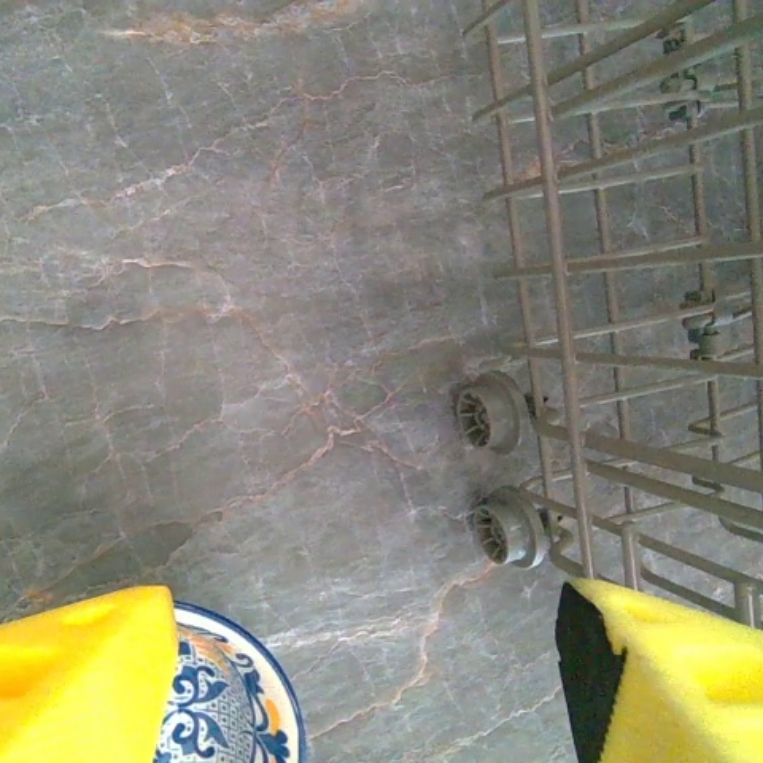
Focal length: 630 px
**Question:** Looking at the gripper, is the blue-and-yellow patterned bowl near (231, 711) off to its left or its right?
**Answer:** left

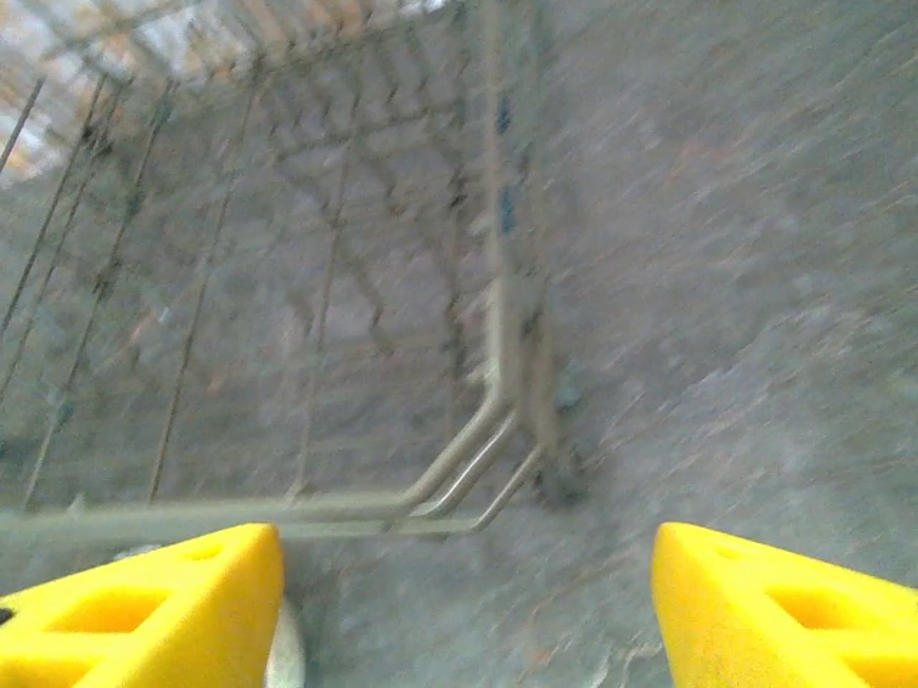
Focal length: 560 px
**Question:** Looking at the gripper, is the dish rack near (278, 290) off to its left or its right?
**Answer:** left

